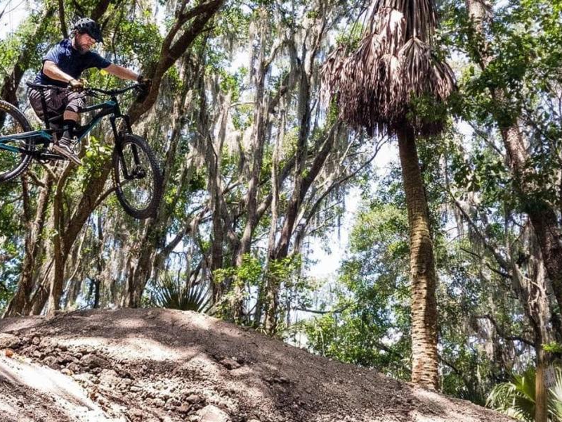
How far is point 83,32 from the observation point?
17.3 ft

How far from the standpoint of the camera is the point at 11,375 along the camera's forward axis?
443 cm

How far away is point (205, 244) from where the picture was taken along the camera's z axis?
17932mm

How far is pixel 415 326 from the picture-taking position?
23.6 ft

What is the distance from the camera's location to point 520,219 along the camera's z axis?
51.1 ft

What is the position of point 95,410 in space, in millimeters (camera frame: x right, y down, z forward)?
(-1140, 1222, 4479)

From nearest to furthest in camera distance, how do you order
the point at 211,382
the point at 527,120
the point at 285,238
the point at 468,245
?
the point at 211,382, the point at 527,120, the point at 285,238, the point at 468,245

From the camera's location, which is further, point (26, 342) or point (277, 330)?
point (277, 330)

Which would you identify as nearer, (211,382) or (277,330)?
(211,382)

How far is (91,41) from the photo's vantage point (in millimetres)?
5386

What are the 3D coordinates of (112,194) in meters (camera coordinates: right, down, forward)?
(-3.42, -0.34, 14.86)

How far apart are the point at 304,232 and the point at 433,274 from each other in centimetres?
810

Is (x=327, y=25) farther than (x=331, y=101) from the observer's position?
Yes

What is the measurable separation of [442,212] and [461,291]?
2.16 meters

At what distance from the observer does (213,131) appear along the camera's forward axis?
14.1 metres

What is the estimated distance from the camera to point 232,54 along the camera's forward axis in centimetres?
1427

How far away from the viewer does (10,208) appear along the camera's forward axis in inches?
533

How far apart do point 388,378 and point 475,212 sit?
1032 cm

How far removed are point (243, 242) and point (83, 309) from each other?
6487mm

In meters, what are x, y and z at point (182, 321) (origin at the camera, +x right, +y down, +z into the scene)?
(-0.82, 0.91, 6.08)

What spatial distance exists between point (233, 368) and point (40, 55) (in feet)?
25.3

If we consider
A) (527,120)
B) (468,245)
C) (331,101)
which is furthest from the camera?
(468,245)

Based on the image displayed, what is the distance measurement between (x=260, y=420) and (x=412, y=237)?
3269mm
